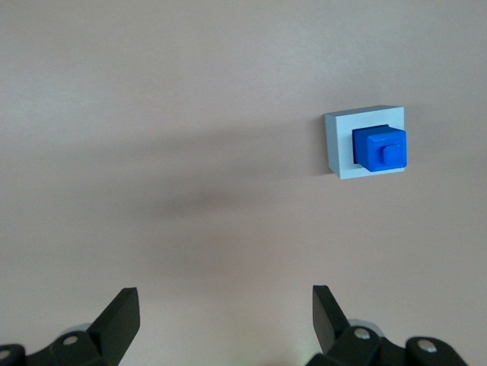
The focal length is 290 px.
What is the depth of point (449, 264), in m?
0.532
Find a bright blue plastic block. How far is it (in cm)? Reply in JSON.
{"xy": [379, 146], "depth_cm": 35.2}
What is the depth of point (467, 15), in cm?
42.2
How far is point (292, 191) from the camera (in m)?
0.510
